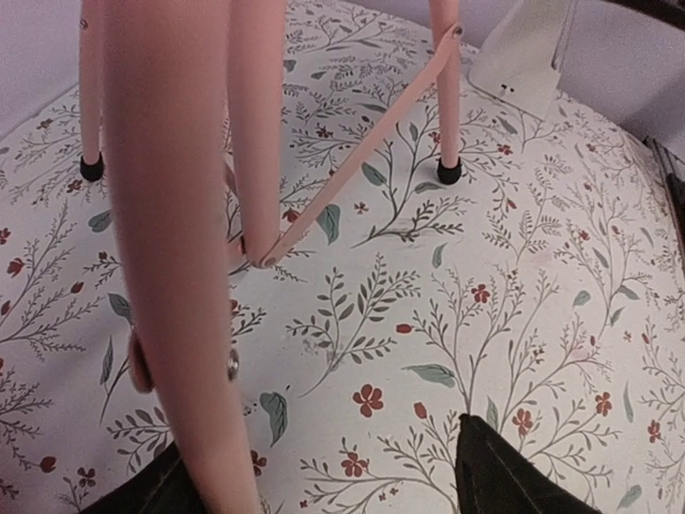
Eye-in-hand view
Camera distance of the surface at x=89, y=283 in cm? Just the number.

19.5

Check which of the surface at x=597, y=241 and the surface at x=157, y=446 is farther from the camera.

surface at x=597, y=241

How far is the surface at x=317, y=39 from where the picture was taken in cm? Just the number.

41.7

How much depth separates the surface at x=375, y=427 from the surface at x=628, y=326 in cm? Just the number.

5.6

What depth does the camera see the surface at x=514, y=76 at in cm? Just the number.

36.6

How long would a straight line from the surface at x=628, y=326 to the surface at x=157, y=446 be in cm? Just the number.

34.1

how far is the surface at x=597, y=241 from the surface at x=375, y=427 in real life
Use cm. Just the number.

26.3

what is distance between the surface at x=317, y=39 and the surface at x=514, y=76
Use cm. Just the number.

25.1

